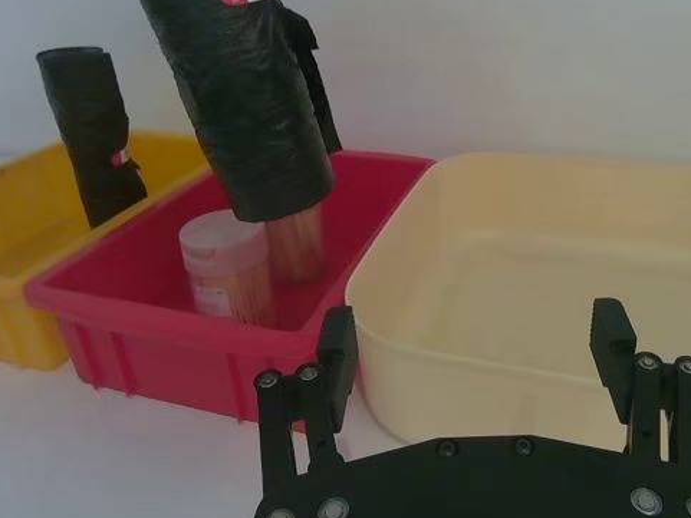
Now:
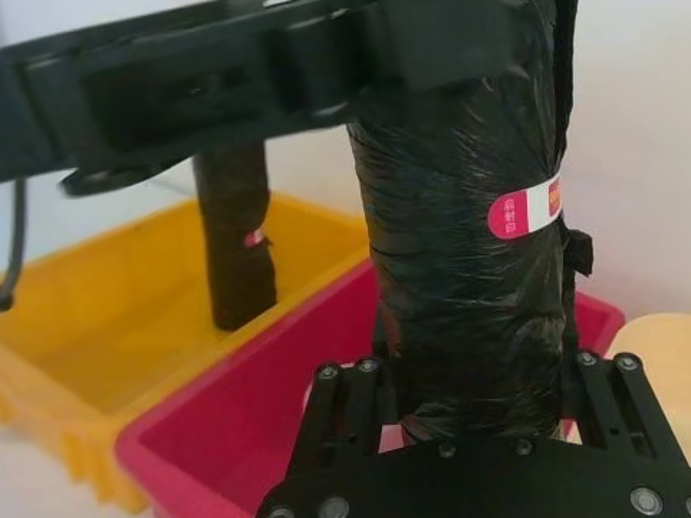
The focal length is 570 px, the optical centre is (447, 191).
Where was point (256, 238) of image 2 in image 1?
[122, 159]
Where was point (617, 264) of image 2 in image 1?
[435, 138]
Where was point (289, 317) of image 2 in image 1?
[157, 204]
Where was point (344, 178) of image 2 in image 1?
hidden
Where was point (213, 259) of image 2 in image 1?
[83, 181]
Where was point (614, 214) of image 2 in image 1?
[424, 97]
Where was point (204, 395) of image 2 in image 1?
[94, 257]
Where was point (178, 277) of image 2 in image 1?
[53, 217]
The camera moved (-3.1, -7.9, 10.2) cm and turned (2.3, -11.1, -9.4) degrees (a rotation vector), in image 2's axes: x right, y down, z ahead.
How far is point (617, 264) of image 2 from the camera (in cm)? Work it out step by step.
Same point in image 1: (435, 138)
Lens distortion: small
Without the rotation = (435, 138) rotated by (-2.3, 11.1, 9.4) degrees = (553, 168)
Parallax in y = 168 − 264 = -96 px
Pixels from centre = 168 − 191 = -23 px
Depth = (focal length × move down − pixels from centre × move ahead) / parallax = (570 × (-7.9) − (-23) × 10.2) / (-96) = (-4503 − (-234.6)) / (-96) = -4268.4 / (-96) = 44.5 cm
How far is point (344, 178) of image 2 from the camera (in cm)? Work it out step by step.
Same point in image 1: hidden, so can't triangulate
Depth ≈ 54.2 cm
